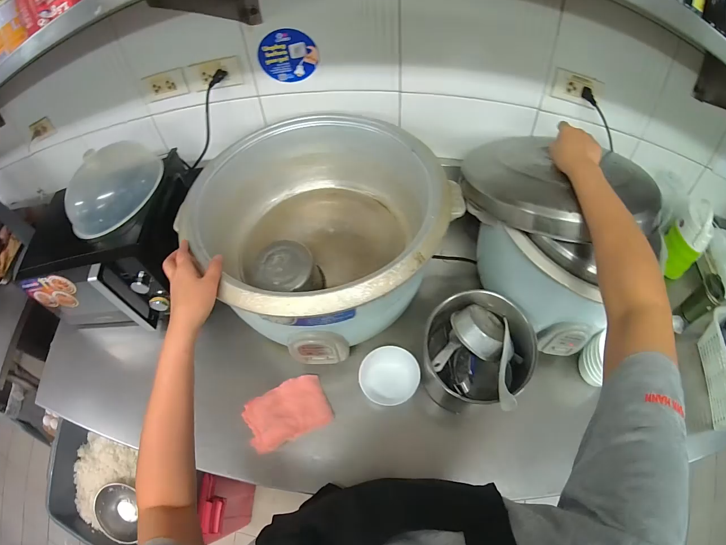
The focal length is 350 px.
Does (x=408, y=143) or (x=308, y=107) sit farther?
(x=308, y=107)

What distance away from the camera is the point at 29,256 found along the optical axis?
1.01m

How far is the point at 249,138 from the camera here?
1.999 feet

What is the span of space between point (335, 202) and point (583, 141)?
20.08 inches

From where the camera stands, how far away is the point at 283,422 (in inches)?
21.74

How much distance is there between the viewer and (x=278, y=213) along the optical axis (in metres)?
0.72

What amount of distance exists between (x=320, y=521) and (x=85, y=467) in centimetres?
87.3

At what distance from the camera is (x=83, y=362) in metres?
0.65

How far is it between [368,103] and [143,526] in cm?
79.0

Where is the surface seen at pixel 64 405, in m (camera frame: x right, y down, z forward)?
(-0.787, 0.343, 0.611)

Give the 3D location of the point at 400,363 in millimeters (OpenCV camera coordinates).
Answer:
(67, 159, 592)

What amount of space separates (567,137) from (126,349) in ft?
3.30

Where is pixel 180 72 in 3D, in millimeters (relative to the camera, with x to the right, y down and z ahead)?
(-379, -438, 576)

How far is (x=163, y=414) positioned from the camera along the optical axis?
0.31 m

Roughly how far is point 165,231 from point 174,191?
3.83 inches

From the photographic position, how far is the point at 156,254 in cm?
55.8

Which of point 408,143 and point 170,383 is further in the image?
point 408,143

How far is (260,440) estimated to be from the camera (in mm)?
549

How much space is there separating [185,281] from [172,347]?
0.09 m

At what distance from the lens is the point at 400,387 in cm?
58.4
